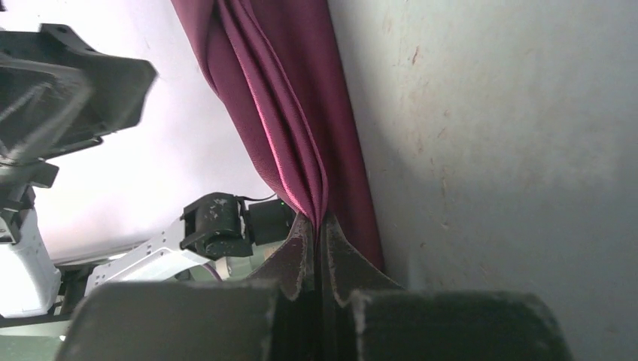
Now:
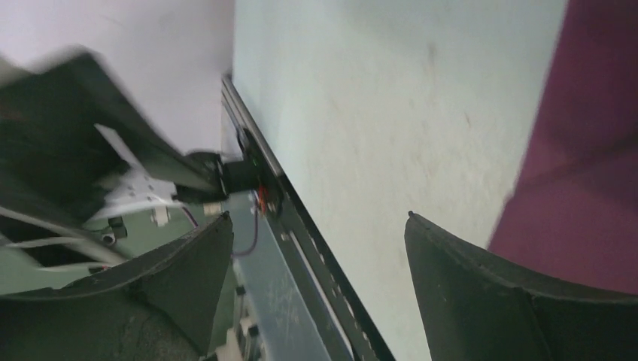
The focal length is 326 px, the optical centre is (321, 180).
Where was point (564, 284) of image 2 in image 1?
on the gripper
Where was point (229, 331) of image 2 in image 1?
out of view
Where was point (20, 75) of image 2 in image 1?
moved
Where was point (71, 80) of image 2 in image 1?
moved
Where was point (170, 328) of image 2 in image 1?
on the gripper
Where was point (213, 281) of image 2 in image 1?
on the gripper
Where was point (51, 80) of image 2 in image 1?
moved
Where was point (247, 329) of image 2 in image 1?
out of view
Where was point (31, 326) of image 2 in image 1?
on the gripper
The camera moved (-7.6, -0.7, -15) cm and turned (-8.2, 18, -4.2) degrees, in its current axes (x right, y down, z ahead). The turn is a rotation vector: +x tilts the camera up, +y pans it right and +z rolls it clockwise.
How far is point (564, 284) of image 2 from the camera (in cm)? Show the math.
In image 1: it moves with the camera, so can't triangulate
Estimated depth ≈ 7.2 cm
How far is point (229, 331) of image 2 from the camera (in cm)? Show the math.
In image 1: out of view, so can't triangulate
Estimated depth ≈ 114.0 cm
